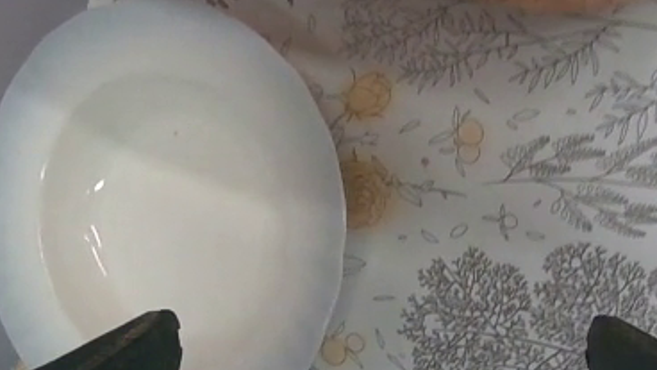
(1) What is the projected distance from the fingertips to the white plate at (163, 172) along the approach direction?
Solution: 13.9 cm
(2) Check whether the white plate lies right of the TCP. True or false?
Solution: False
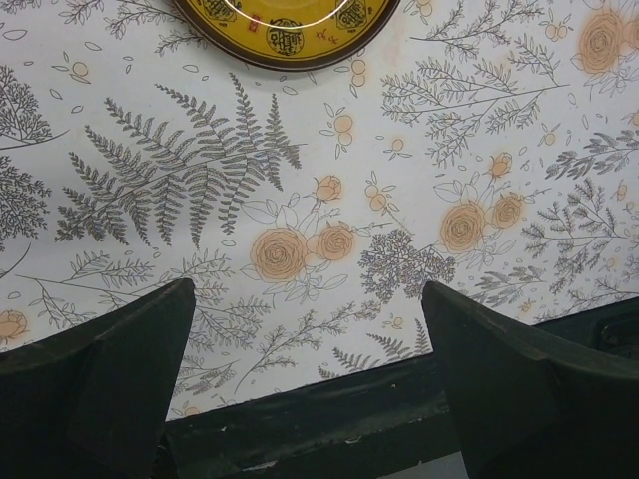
(3) What is the projected distance from the fingertips to the patterned plate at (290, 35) along the approach direction?
Solution: 15.9 cm
(4) Check whether the patterned plate lies right of the TCP. True or false?
Solution: False
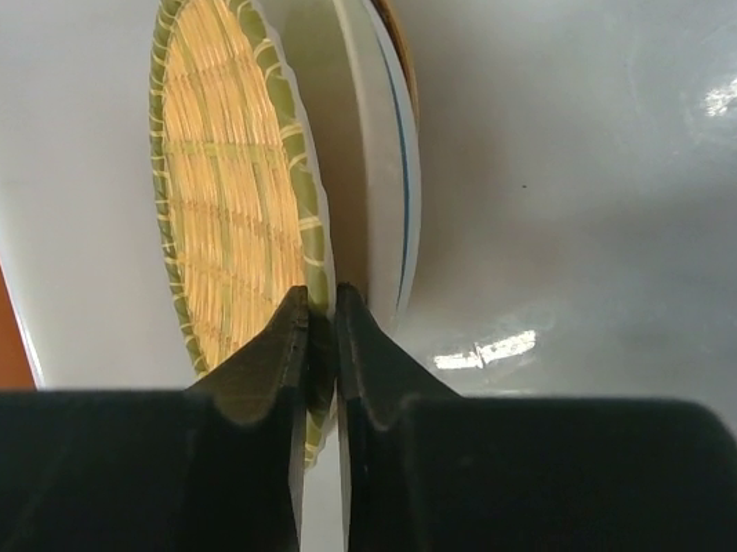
(5) What is the projected distance from the fingertips to the straw plate at (239, 193) along the approach direction?
Solution: 5.7 cm
(6) Check whether the straw plate at (239, 193) lies right of the TCP. True or false?
Solution: False
